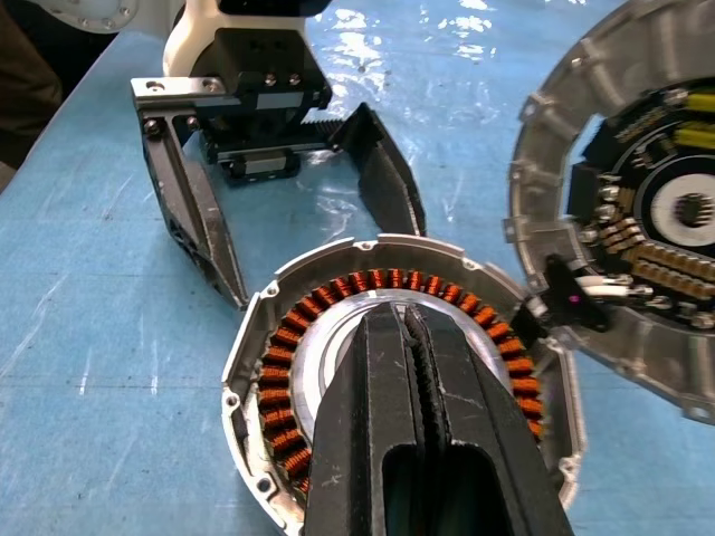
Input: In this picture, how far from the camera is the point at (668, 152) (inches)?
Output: Depth: 3.9 in.
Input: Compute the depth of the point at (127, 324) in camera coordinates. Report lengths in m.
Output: It's roughly 0.168 m from the lens.
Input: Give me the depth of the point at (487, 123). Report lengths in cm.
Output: Somewhere near 27.8 cm.
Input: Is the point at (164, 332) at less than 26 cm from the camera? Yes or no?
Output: Yes
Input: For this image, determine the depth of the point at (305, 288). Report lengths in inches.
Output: About 5.3 in from the camera.
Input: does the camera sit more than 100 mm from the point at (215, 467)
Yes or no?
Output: Yes
